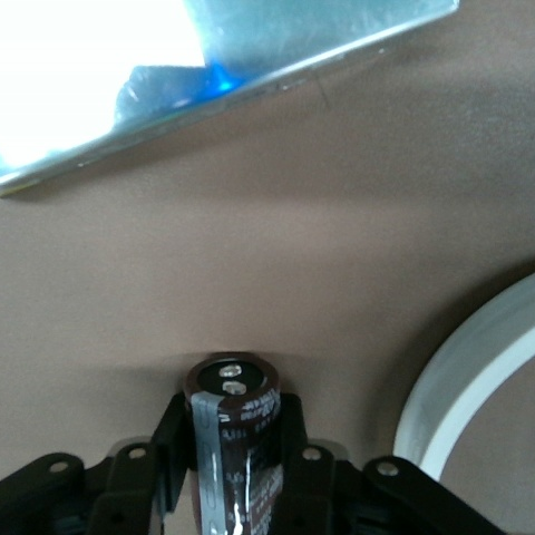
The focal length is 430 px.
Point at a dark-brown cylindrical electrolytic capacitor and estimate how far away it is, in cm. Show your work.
Location: (232, 392)
Opposite edges: (197, 444), (277, 442)
Span in the image = √((277 - 197)² + (444 - 442)²) = 80 px
Real span ≈ 2.5 cm
Distance from the camera = focal length · real span / span in the image = 430 · 2.5 / 80 = 13.4 cm
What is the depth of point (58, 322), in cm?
14.9
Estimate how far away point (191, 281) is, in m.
0.142
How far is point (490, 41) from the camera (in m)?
0.118
